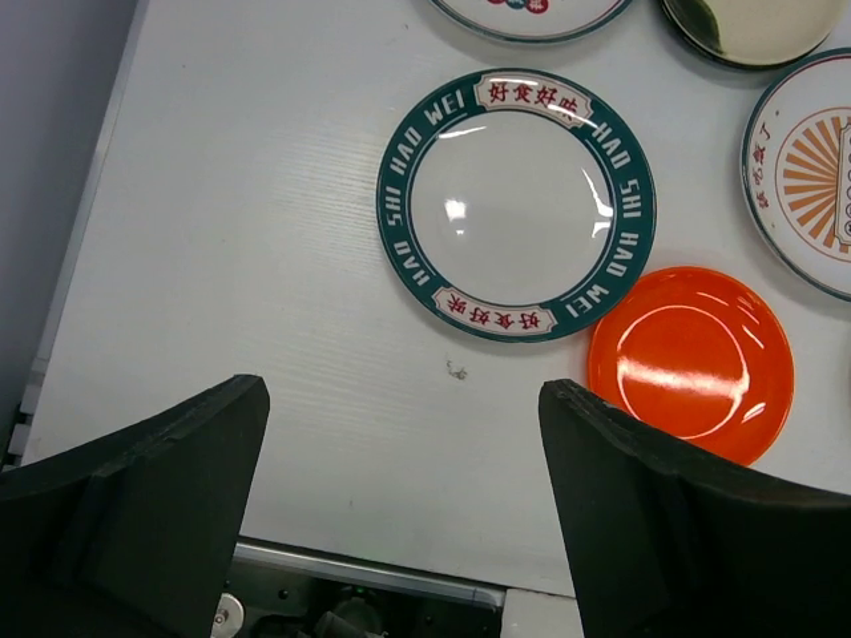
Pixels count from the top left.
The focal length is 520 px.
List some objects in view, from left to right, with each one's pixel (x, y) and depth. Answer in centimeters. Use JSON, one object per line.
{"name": "green rimmed white plate", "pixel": [515, 205], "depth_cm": 38.5}
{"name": "orange plate", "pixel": [693, 354], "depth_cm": 37.2}
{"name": "white plate with sunburst", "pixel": [797, 145], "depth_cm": 39.5}

